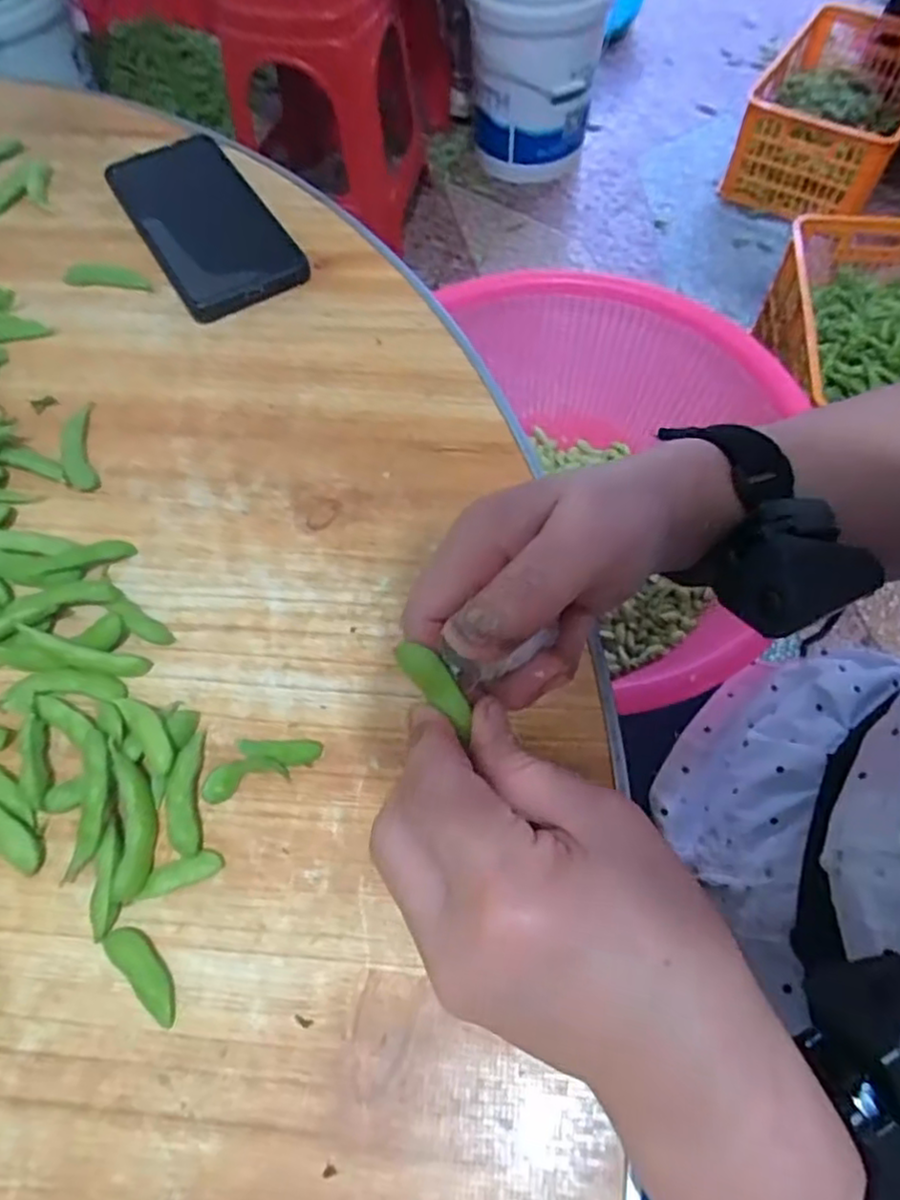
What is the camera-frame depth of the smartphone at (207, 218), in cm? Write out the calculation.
Opposite edges: (160, 147), (261, 303)
Real span across the line of sight ≈ 11.6 cm
Span in pixels = √((261 − 160)² + (303 − 147)²) = 186 px
Focal length ≈ 680 px
Depth = focal length × real span / span in pixels = 680 × 11.6 / 186 = 42.4 cm
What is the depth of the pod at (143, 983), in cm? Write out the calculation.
Opposite edges: (109, 931), (174, 1021)
Real span across the line of sight ≈ 4.2 cm
Span in pixels = √((174 − 109)² + (1021 − 931)²) = 111 px
Depth = focal length × real span / span in pixels = 680 × 4.2 / 111 = 25.7 cm
